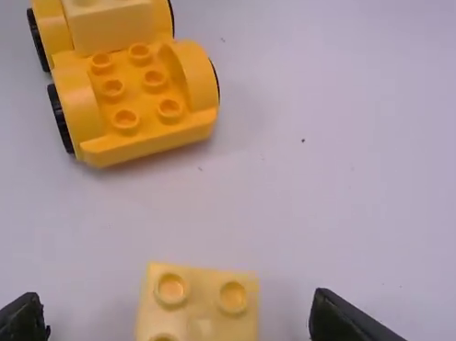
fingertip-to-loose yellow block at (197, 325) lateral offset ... 0.5 cm right.
